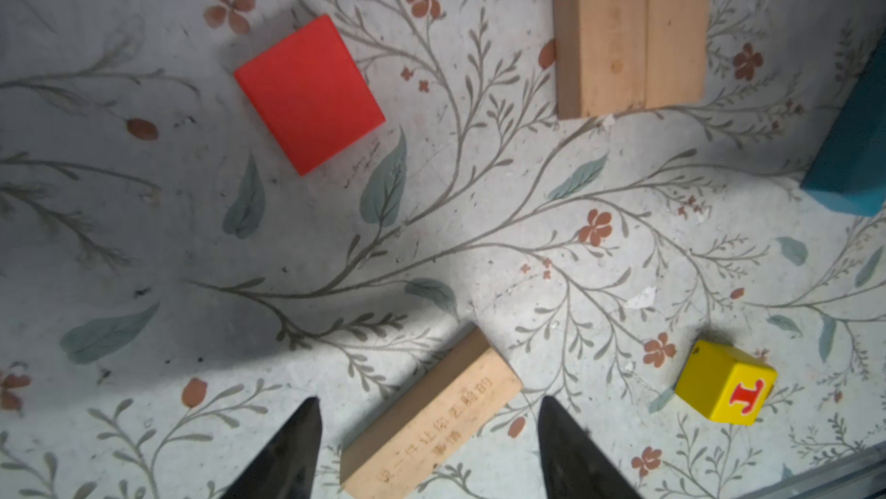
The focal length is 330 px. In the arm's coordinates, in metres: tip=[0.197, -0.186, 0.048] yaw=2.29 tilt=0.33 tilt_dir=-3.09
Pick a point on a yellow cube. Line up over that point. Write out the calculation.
Yellow cube: at (726, 381)
Going straight down, the gripper lands at: (405, 342)
Gap right in the picture ~ 0.144 m
Gap up in the picture ~ -0.027 m
Picture right, in the arm's axes = (cos(yaw), sin(yaw)) = (cos(2.29), sin(2.29)) = (-0.659, 0.752)
Picture up, in the arm's axes = (-sin(yaw), cos(yaw)) = (-0.752, -0.659)
Move = gap right * picture right + gap up * picture up = 0.144 * (-0.659, 0.752) + (-0.027) * (-0.752, -0.659) = (-0.075, 0.126) m
New position = tip + move = (0.197, -0.186) + (-0.075, 0.126) = (0.122, -0.060) m
Length of the move = sqrt((-0.075)**2 + 0.126**2) = 0.147 m
Already lined up (within 0.02 m)? 0.147 >= 0.02, so no
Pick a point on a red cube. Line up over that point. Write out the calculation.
Red cube: at (302, 83)
Going straight down, the gripper lands at: (405, 342)
Gap right in the picture ~ -0.029 m
Gap up in the picture ~ 0.087 m
Picture right, in the arm's axes = (cos(yaw), sin(yaw)) = (cos(2.29), sin(2.29)) = (-0.659, 0.752)
Picture up, in the arm's axes = (-sin(yaw), cos(yaw)) = (-0.752, -0.659)
Move = gap right * picture right + gap up * picture up = -0.029 * (-0.659, 0.752) + 0.087 * (-0.752, -0.659) = (-0.046, -0.079) m
New position = tip + move = (0.197, -0.186) + (-0.046, -0.079) = (0.151, -0.265) m
Length of the move = sqrt((-0.046)**2 + (-0.079)**2) = 0.091 m
Already lined up (within 0.02 m)? 0.091 >= 0.02, so no
